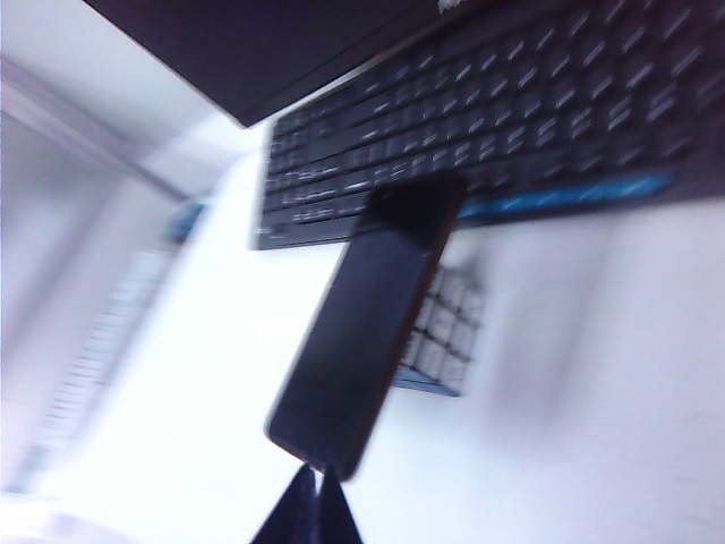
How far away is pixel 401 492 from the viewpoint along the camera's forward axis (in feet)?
0.888

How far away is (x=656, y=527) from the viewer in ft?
0.619

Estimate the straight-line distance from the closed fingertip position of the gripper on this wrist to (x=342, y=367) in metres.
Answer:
0.142

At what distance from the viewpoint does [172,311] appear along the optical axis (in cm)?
63.8

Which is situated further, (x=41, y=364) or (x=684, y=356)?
(x=41, y=364)

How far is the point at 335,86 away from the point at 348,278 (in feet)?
0.826

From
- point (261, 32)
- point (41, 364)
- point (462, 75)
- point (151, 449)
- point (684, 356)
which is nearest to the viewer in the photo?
point (684, 356)

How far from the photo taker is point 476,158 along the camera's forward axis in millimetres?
315

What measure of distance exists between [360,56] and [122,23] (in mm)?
212

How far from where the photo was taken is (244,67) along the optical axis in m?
0.433

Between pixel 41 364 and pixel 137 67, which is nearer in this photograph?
pixel 137 67

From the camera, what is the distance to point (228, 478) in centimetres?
37.9

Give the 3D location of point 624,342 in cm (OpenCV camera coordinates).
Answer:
(11.3, 3.2, 23.0)

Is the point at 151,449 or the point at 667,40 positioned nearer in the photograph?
the point at 667,40

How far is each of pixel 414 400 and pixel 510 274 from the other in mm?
90

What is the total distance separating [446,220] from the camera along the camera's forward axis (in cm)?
23.9

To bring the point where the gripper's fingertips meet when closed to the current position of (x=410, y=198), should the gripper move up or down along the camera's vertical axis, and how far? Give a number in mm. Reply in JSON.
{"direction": "up", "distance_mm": 74}

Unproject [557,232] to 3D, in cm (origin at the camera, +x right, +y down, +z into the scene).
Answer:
(10.4, -2.1, 28.4)

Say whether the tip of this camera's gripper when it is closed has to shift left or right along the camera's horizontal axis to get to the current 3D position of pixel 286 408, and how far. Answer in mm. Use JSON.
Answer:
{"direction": "left", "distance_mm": 32}

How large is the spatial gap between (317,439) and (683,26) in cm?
25.1

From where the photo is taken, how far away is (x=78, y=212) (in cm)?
80.3

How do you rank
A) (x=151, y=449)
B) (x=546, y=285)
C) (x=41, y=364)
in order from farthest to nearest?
(x=41, y=364) > (x=151, y=449) > (x=546, y=285)

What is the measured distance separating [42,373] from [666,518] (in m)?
0.810

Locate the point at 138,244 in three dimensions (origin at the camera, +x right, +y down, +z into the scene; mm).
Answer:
(-379, -43, 853)

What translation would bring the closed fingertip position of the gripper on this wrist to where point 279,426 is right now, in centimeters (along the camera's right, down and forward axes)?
(-3.5, 4.0, 15.8)

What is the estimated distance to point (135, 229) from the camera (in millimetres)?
852

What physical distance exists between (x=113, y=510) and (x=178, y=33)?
0.425m
